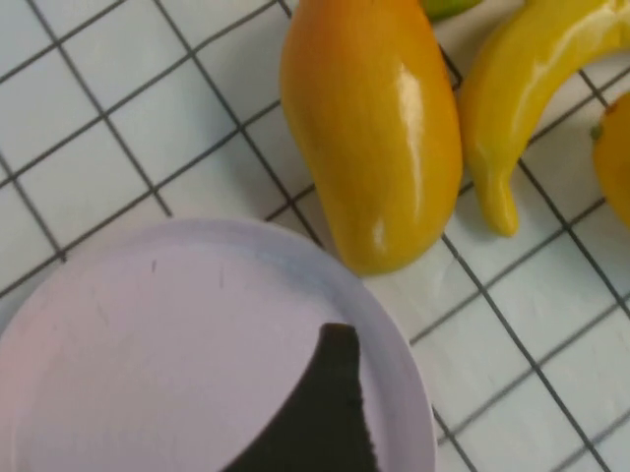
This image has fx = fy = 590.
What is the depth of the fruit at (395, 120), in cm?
23.3
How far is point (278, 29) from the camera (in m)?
0.281
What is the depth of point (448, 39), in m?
0.278
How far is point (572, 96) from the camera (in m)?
0.273
